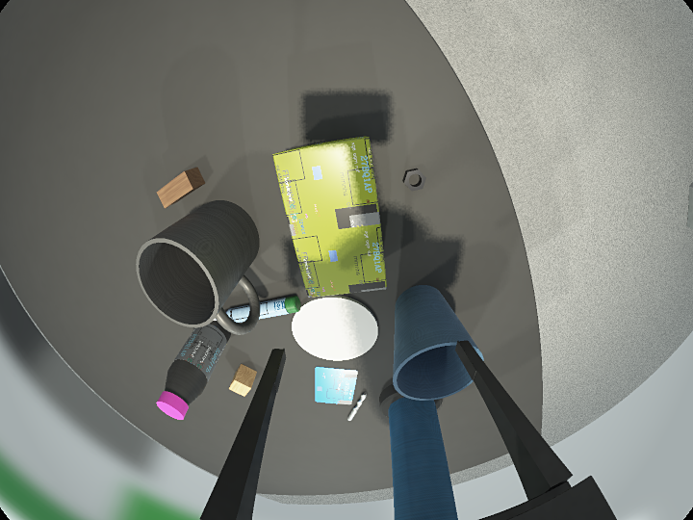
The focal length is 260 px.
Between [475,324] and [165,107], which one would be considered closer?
[165,107]

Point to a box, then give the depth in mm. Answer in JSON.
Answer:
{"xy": [333, 216], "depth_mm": 172}

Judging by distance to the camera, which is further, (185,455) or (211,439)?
(185,455)

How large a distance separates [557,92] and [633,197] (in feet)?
2.772

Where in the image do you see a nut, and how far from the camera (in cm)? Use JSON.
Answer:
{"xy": [419, 183], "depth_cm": 20.2}

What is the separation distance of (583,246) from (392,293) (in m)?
1.409

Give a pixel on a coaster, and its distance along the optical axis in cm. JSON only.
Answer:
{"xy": [335, 327], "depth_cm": 27.6}

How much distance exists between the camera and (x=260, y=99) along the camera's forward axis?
17.8 cm

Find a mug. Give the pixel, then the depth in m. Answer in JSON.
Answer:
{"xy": [218, 254], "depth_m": 0.166}

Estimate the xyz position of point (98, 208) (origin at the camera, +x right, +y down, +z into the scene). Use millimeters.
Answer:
(-307, -64, 222)

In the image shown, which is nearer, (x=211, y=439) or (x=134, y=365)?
(x=134, y=365)

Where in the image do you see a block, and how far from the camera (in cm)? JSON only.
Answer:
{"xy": [180, 187], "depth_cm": 19.1}

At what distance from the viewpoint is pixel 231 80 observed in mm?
169

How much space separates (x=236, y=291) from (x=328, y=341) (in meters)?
0.115

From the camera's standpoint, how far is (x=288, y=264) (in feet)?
0.809

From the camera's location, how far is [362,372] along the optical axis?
0.315 metres

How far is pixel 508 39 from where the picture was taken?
2.034ft

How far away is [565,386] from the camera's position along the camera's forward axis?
5.200 ft

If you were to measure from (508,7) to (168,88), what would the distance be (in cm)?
120.4

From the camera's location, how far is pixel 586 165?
2.654ft

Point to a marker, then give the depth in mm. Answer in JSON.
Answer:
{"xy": [267, 309], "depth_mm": 254}

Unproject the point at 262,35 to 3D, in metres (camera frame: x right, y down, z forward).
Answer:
(-0.068, -0.180, 0.151)

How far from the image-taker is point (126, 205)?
22.1 centimetres
